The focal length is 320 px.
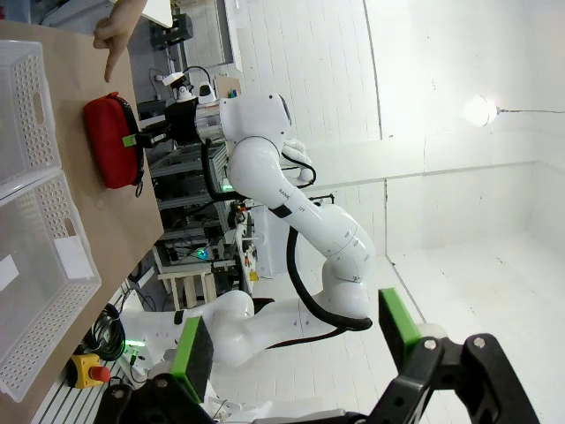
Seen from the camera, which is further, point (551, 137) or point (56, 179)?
point (551, 137)

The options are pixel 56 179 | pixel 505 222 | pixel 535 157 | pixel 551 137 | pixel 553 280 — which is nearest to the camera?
pixel 56 179

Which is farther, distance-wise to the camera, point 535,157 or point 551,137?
point 535,157

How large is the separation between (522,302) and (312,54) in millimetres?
4240

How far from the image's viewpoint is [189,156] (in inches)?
102.00

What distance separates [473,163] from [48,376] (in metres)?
5.19

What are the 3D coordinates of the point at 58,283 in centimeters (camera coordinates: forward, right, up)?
(46.1, -39.6, -11.8)

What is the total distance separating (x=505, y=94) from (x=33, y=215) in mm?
5380

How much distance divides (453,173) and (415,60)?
176.0 centimetres

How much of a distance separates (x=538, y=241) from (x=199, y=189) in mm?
5316

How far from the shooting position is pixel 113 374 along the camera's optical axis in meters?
0.72

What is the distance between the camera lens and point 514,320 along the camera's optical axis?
3002 millimetres

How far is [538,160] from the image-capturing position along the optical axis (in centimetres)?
411.4

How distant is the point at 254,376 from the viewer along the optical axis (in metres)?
3.12

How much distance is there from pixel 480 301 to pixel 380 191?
6.964 feet

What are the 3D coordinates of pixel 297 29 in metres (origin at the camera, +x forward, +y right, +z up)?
(3.682, 0.182, 2.433)

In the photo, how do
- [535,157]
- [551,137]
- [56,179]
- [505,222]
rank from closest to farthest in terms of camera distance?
[56,179]
[551,137]
[535,157]
[505,222]

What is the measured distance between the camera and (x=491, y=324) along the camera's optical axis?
3086 mm

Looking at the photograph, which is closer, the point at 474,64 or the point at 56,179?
the point at 56,179

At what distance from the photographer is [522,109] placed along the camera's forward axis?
150.55 inches

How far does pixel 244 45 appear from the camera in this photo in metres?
3.79

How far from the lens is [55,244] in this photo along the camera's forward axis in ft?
1.51

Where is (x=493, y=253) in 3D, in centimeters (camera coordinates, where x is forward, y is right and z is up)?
(426.4, 331.4, -58.1)
